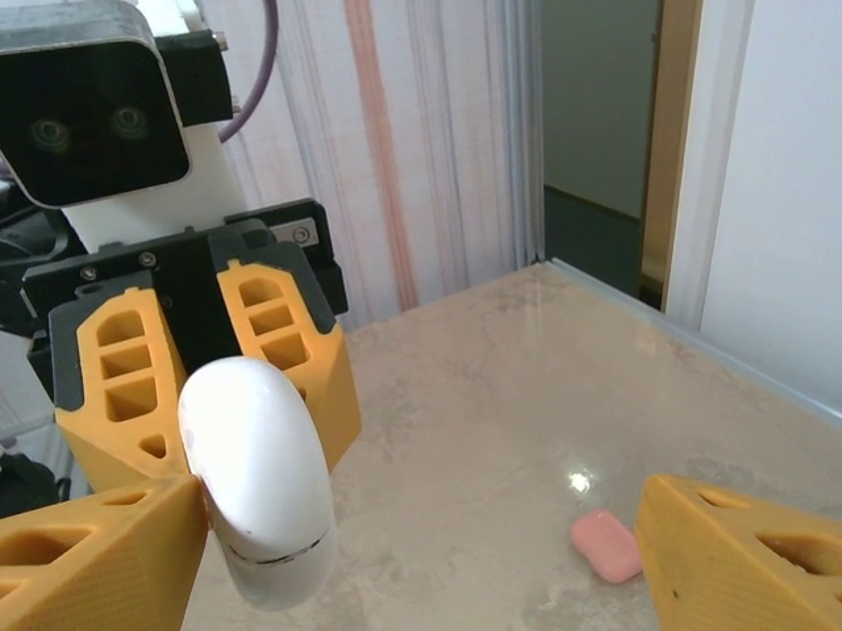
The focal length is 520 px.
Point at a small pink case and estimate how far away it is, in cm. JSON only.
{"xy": [600, 535], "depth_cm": 43.2}
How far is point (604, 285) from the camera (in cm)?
81.7
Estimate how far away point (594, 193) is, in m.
3.04
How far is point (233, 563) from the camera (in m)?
0.09
